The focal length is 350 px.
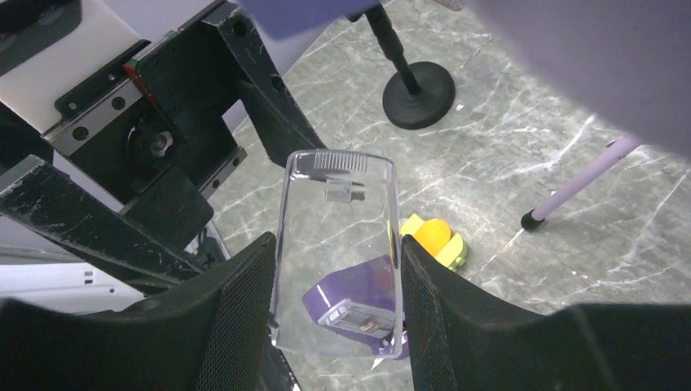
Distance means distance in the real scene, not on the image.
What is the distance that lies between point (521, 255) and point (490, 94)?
0.223m

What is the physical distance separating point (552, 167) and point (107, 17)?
448 millimetres

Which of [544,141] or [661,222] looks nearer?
[661,222]

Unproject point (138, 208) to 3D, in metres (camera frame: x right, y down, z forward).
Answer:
(-0.106, 0.007, 0.175)

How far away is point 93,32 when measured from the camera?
146 millimetres

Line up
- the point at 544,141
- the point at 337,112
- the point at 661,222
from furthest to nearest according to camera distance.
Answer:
1. the point at 337,112
2. the point at 544,141
3. the point at 661,222

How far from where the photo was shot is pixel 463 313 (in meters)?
0.066

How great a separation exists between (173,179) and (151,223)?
2.6cm

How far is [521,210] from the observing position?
429 mm

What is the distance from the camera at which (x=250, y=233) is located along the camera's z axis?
61.1cm

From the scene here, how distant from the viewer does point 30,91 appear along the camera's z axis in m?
0.137

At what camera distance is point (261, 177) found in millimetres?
637

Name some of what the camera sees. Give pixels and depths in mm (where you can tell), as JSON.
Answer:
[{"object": "block", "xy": [435, 239], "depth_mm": 434}, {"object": "clear plastic cover", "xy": [338, 244]}]

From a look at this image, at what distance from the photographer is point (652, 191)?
37.6 centimetres

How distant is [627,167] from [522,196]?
0.113 metres

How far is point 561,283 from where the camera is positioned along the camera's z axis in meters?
0.388

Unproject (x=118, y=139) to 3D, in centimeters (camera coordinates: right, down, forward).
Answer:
(-10.8, -2.5, 16.2)

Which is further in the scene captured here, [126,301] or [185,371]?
[126,301]
